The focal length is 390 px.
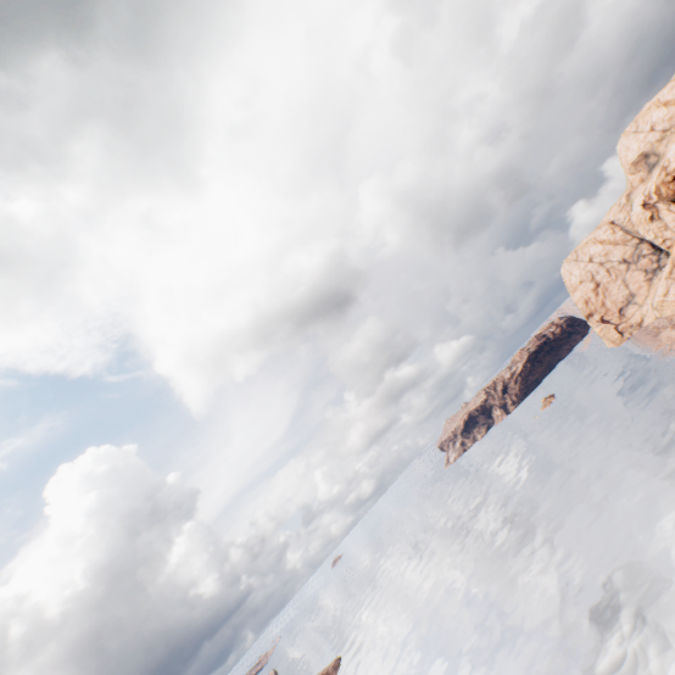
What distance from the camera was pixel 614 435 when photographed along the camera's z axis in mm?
75808

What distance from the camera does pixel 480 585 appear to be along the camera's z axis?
73785 mm

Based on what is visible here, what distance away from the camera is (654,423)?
67.0 m

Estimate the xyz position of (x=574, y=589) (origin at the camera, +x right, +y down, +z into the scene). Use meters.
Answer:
(30.38, 32.52, 51.26)

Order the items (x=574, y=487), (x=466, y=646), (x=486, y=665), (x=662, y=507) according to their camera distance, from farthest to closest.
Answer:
(x=574, y=487), (x=466, y=646), (x=486, y=665), (x=662, y=507)

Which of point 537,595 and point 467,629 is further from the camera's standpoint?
point 467,629

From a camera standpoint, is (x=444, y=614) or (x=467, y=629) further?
(x=444, y=614)

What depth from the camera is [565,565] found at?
56.7m

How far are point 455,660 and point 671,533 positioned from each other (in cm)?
3801

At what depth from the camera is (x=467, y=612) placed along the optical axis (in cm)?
7007

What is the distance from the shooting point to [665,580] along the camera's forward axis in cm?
4080

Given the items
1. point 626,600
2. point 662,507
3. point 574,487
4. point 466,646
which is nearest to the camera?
point 626,600

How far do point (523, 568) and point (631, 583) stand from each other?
24415mm

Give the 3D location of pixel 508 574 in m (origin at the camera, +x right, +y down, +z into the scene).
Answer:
(29.40, 41.12, 68.30)

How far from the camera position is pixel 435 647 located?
69.7 metres

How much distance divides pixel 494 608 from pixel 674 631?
33308 mm

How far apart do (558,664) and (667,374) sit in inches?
2319

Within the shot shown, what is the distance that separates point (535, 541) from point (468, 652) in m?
21.4

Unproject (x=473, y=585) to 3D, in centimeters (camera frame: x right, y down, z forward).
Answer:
(2617, 4831, 7637)

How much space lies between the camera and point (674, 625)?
36.3 meters

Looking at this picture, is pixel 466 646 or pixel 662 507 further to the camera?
pixel 466 646

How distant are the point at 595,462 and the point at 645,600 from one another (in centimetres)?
3687

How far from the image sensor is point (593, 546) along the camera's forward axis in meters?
54.8
